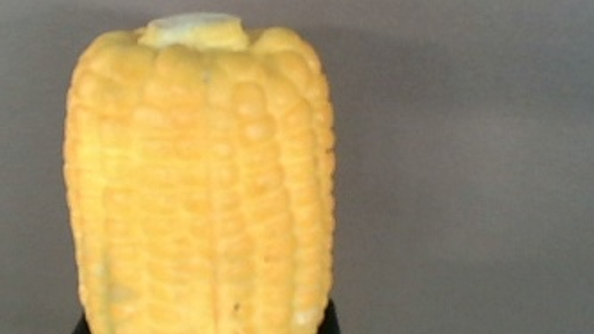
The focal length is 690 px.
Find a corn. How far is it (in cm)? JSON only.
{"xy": [198, 115], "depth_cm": 11.3}
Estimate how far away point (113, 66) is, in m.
0.116
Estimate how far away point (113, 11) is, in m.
0.180
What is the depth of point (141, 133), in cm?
11.3
